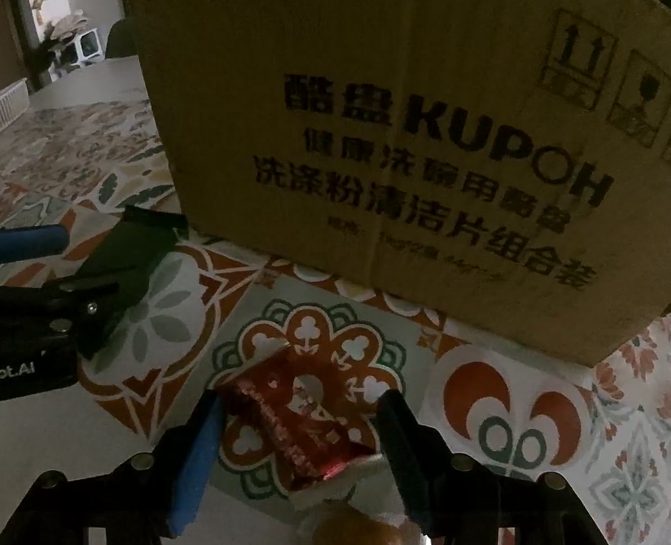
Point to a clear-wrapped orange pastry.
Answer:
(357, 544)

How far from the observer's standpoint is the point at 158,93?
0.106m

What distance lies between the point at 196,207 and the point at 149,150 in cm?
14.8

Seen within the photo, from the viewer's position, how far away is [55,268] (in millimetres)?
159

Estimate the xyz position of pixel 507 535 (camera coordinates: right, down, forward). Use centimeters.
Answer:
(7.0, 9.7, 8.8)

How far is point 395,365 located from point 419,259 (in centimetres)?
4.4

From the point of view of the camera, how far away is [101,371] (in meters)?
0.121

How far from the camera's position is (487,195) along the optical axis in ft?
0.312

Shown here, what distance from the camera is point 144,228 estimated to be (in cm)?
16.8

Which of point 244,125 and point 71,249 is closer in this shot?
point 244,125

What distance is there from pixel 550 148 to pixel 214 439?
0.134 m

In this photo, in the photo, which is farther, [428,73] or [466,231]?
[466,231]

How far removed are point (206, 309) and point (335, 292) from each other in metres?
0.060

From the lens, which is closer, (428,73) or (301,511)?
(428,73)

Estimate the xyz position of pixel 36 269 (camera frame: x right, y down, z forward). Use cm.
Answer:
(-19.3, -0.8, 15.7)

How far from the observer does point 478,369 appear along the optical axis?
13.4cm

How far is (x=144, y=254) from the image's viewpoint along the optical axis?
158 mm

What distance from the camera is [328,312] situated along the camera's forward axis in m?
0.149
